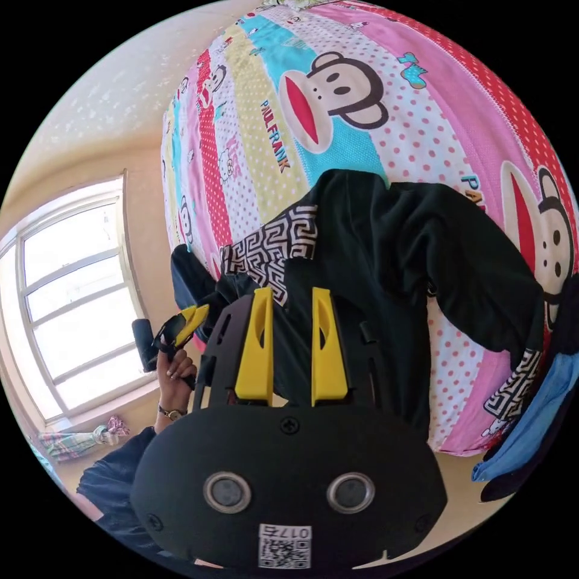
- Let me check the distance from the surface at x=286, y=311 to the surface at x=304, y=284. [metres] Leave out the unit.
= 0.076
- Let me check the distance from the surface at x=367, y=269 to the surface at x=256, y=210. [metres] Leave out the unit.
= 0.241
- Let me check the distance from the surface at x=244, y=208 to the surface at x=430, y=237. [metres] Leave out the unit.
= 0.341
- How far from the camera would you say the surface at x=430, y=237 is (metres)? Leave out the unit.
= 0.128
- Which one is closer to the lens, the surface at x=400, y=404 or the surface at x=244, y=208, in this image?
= surface at x=400, y=404
